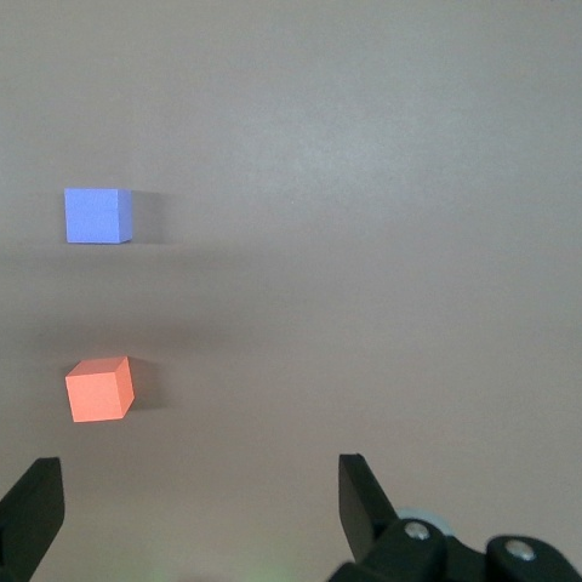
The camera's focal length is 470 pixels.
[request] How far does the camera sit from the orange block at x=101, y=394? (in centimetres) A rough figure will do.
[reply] The orange block at x=101, y=394 has a depth from the camera of 56 cm.
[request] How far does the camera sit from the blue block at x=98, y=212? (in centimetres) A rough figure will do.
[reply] The blue block at x=98, y=212 has a depth from the camera of 52 cm.
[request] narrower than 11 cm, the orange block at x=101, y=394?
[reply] yes
